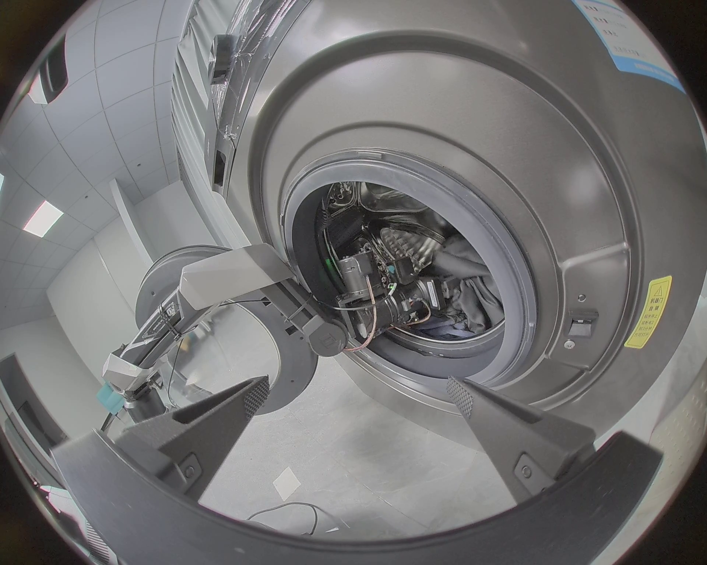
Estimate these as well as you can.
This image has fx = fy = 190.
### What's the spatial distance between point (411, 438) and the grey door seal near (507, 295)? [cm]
53.8

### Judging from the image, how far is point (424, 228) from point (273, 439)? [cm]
92.1

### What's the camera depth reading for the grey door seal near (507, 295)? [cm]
10.4

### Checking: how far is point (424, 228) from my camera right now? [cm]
42.5

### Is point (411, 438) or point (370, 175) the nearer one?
point (370, 175)

